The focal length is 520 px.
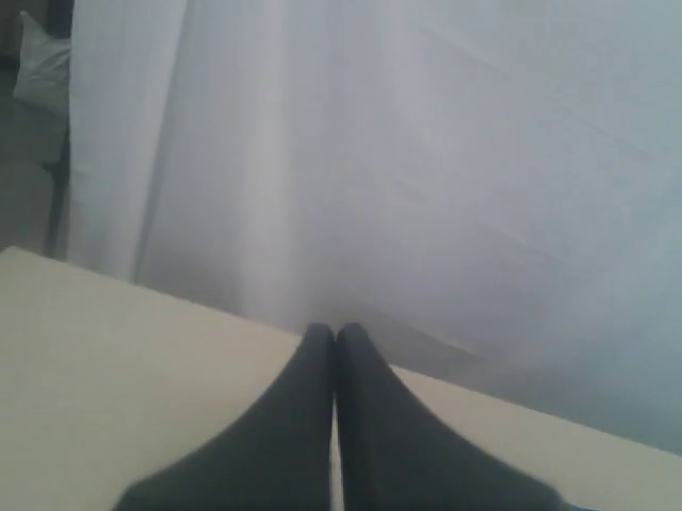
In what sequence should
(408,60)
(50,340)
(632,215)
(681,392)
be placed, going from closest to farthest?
1. (50,340)
2. (408,60)
3. (632,215)
4. (681,392)

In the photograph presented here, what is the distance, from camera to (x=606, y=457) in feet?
2.504

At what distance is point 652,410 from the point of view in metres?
1.136

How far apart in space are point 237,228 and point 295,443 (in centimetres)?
95.2

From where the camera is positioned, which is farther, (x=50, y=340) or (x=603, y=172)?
(x=603, y=172)

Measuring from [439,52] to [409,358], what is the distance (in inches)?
25.80

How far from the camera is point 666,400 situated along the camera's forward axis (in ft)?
3.681

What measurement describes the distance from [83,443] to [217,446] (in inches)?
20.58

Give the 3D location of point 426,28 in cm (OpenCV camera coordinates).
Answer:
(13.3, -31.3, 80.7)

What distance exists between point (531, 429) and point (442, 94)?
52.8 cm

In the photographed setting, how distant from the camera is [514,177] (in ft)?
3.028

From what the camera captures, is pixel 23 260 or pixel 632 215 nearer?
pixel 23 260

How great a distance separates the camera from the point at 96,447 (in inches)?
19.84

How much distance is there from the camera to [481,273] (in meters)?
1.045

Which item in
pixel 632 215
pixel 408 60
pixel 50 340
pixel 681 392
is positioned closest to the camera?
pixel 50 340

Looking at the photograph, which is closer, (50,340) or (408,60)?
(50,340)

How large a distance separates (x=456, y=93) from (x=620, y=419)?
0.824m

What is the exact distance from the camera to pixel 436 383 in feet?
2.549

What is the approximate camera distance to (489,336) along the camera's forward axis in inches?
43.95

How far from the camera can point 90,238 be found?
3.236 feet

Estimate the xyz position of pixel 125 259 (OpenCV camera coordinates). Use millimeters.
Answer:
(-409, 51, 1005)

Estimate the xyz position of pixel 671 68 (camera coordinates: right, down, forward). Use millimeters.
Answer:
(509, -251, 811)

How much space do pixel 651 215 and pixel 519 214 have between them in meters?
0.229
